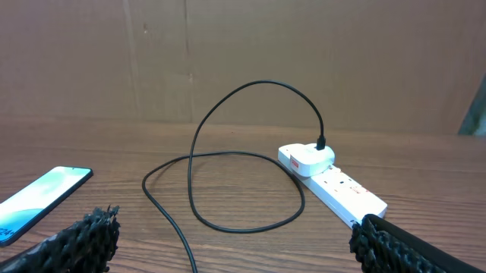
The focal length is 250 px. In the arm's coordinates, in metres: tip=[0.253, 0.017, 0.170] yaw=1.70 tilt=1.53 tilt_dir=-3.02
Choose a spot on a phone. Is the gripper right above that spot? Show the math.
Phone: at (29, 205)
Going straight down, the gripper lands: below the picture
Error right in the picture: about -0.302 m
Error up in the picture: about 0.199 m
Picture right, in the arm's axes = (cos(yaw), sin(yaw)) = (cos(1.70), sin(1.70)) = (-0.129, 0.992)
Picture up, in the arm's axes = (-sin(yaw), cos(yaw)) = (-0.992, -0.129)
Move = error right * picture right + error up * picture up = -0.302 * (-0.129, 0.992) + 0.199 * (-0.992, -0.129) = (-0.158, -0.325) m
Goal = tip + move = (0.253, 0.017) + (-0.158, -0.325) = (0.095, -0.308) m
Distance to move = sqrt((-0.158)^2 + (-0.325)^2) = 0.361 m
Lined up (within 0.02 m)? 0.361 >= 0.02, so no
